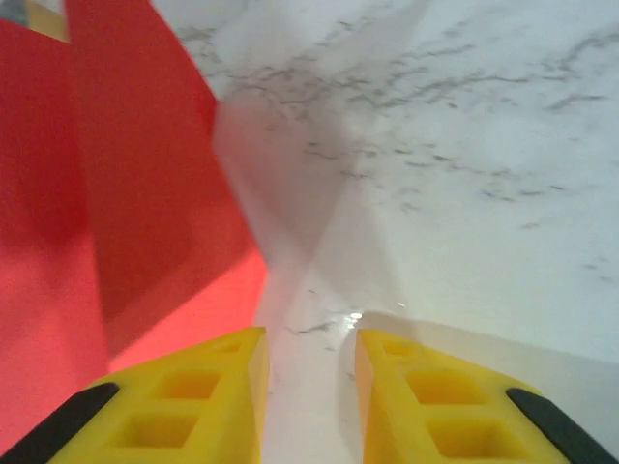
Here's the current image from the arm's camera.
pixel (570, 259) z distance from camera: 3.0 inches.
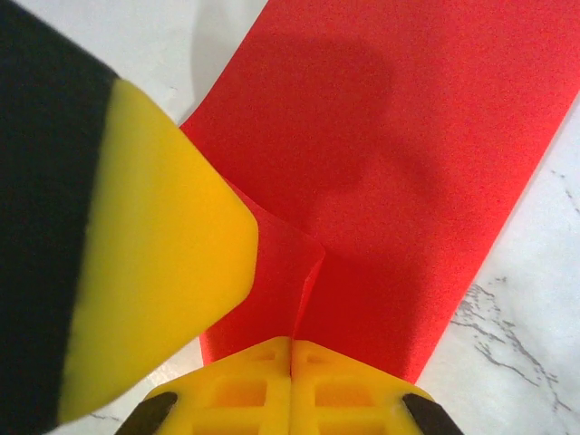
pixel (281, 189) z distance from camera: 4.2 inches.
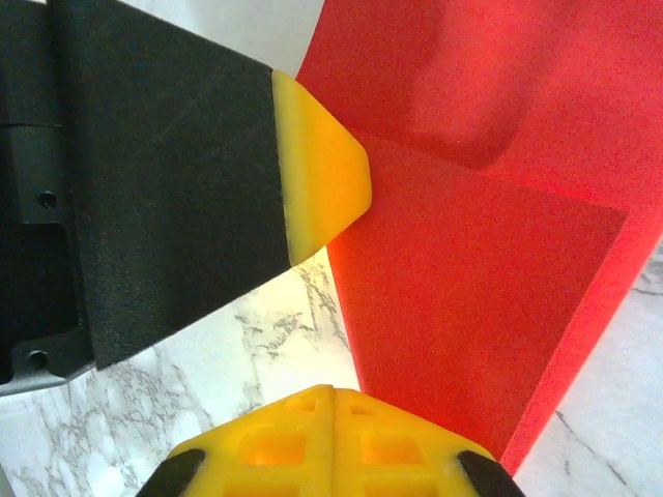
pixel (106, 137) z distance from camera: 2.4 inches.
